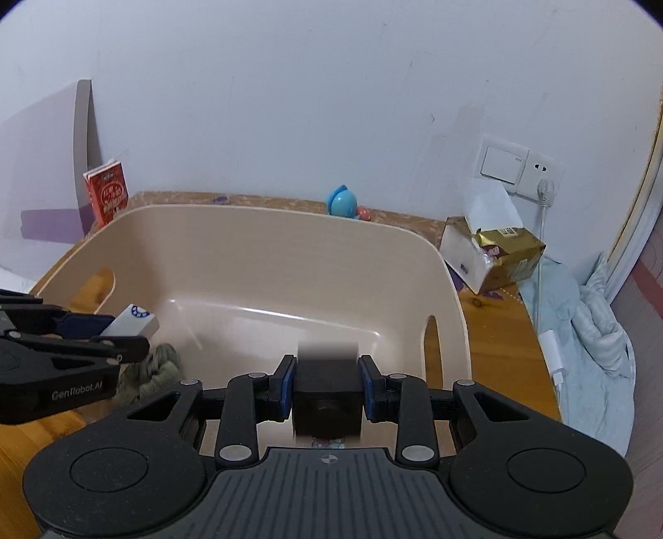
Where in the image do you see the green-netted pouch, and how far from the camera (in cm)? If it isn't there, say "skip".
skip

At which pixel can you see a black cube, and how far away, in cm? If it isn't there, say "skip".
(326, 394), 11.3 centimeters

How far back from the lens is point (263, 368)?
The z-distance from the camera to point (263, 368) is 27.1 centimeters.

